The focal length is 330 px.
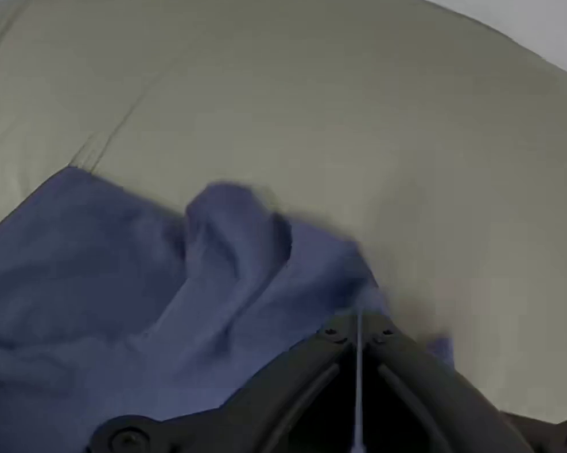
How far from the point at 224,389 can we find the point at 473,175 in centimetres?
31.1

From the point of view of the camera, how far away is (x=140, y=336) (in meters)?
0.232

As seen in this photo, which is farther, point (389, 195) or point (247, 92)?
point (247, 92)

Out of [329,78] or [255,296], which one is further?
[329,78]

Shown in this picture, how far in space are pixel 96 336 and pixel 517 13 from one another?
86.1cm

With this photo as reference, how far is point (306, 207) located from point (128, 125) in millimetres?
221

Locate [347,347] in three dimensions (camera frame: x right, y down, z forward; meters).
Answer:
(0.017, 0.035, 0.090)

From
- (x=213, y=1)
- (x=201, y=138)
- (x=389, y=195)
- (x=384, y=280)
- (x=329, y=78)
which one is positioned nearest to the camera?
(x=384, y=280)

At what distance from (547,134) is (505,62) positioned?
182 mm

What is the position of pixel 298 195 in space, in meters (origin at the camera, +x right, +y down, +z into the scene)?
(0.014, -0.028, 0.295)

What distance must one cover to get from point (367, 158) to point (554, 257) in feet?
0.745

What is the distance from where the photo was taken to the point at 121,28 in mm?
429

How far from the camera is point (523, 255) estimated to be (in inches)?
10.19

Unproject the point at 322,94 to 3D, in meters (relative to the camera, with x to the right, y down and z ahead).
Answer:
(0.042, -0.154, 0.358)

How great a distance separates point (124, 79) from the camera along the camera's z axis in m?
0.369

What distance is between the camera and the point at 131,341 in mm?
230

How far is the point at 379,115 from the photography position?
0.342 m

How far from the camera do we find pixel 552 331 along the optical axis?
22.2 cm

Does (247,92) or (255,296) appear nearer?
(255,296)

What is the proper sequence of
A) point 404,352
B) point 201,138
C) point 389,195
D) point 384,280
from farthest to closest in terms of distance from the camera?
point 201,138, point 389,195, point 384,280, point 404,352

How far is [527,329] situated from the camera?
0.227 metres

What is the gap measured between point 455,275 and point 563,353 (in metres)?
0.137

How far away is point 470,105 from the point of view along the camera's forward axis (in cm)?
35.9
